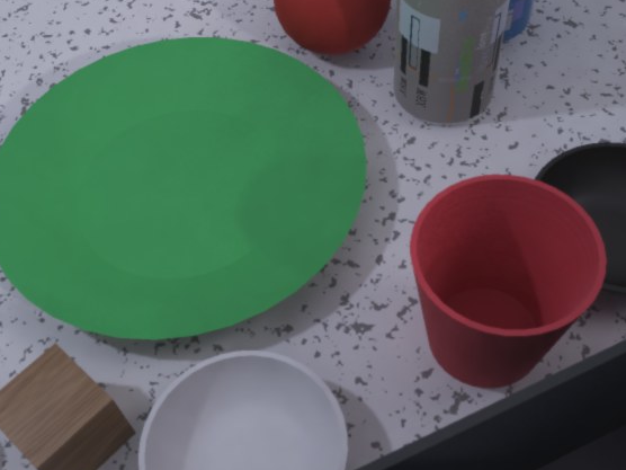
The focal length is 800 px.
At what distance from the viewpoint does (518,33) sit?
1.825 feet

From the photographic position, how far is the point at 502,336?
1.119 ft

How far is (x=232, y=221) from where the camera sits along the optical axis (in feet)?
1.59

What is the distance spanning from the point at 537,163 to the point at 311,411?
21.8 centimetres

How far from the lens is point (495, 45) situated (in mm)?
478

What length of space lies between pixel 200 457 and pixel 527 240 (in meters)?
0.20

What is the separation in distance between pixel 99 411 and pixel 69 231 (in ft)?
0.48

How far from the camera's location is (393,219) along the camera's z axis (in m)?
0.48

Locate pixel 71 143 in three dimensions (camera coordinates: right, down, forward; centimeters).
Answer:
(-15.6, -5.9, 52.0)

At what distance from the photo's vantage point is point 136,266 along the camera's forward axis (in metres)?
0.47

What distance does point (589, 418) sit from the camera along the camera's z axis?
13.90 inches

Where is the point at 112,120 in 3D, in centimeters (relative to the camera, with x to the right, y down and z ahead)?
(-13.3, -7.6, 53.2)

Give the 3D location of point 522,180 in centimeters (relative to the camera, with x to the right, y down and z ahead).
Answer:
(10.2, -2.6, 38.6)

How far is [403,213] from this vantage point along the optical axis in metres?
0.48

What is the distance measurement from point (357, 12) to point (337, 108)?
0.209 ft

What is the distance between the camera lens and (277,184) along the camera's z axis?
498mm
